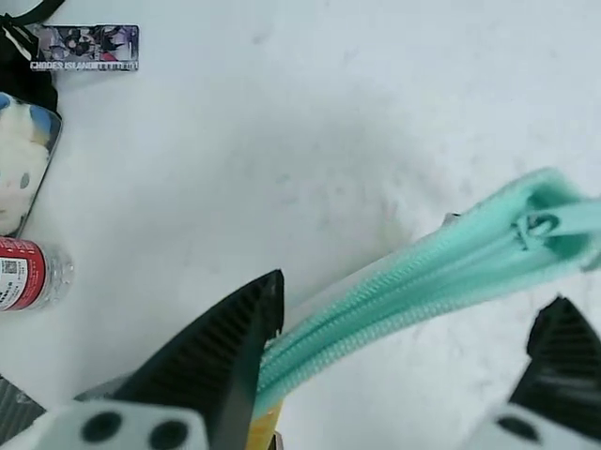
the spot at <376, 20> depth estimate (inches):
14
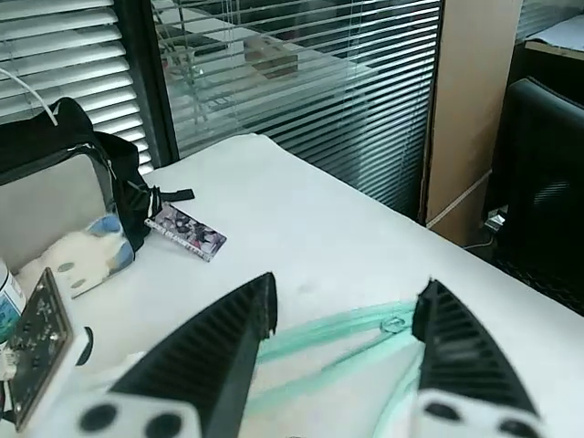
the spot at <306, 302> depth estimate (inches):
19
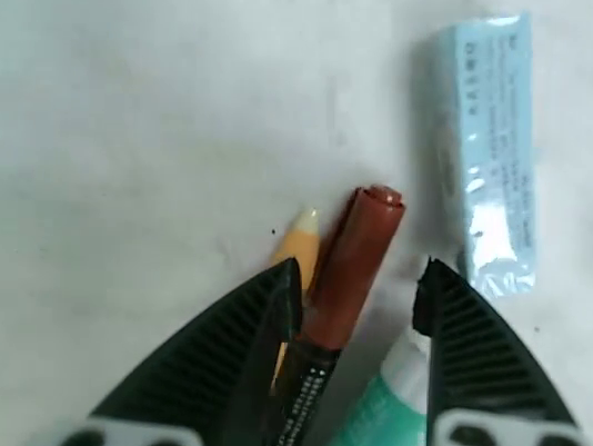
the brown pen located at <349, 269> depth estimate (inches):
5
